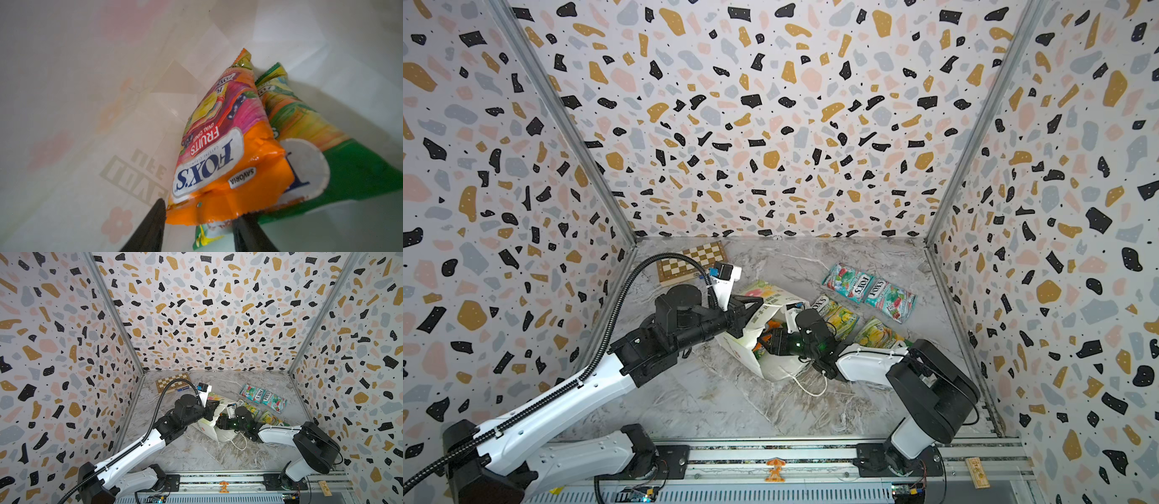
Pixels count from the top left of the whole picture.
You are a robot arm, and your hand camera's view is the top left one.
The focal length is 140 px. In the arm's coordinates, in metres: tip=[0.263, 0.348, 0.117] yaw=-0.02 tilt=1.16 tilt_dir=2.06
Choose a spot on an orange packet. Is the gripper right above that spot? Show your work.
Orange packet: at (220, 157)
Going straight down, the gripper lands at: (212, 204)
Gap right in the image ≈ 0.006 m
Gap up in the image ≈ 0.033 m
Image right, in the arm's axes = (cos(yaw), sin(yaw)) = (cos(-0.02), sin(-0.02)) = (1.000, -0.020)
Image up, in the arm's axes = (-sin(yaw), cos(yaw)) = (0.020, 1.000)
Move = gap right · image right + gap up · image up = 0.006 · (1.000, -0.020) + 0.033 · (0.020, 1.000) = (0.007, 0.033) m
New position = tip + move = (0.263, 0.348) + (0.007, 0.033) = (0.270, 0.381) m
Distance to move = √(0.007² + 0.033²) = 0.034 m
Lined up (within 0.02 m)? 0.034 ≥ 0.02, so no
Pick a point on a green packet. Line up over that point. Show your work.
Green packet: at (326, 153)
Going straight down, the gripper lands at: (212, 204)
Gap right in the image ≈ 0.071 m
Gap up in the image ≈ 0.026 m
Image right, in the arm's axes = (cos(yaw), sin(yaw)) = (cos(-0.02), sin(-0.02)) = (1.000, -0.020)
Image up, in the arm's axes = (-sin(yaw), cos(yaw)) = (0.020, 1.000)
Move = gap right · image right + gap up · image up = 0.071 · (1.000, -0.020) + 0.026 · (0.020, 1.000) = (0.072, 0.025) m
New position = tip + move = (0.263, 0.348) + (0.072, 0.025) = (0.335, 0.373) m
Distance to move = √(0.072² + 0.025²) = 0.076 m
Lined up before moving (within 0.02 m)? 0.076 ≥ 0.02, so no
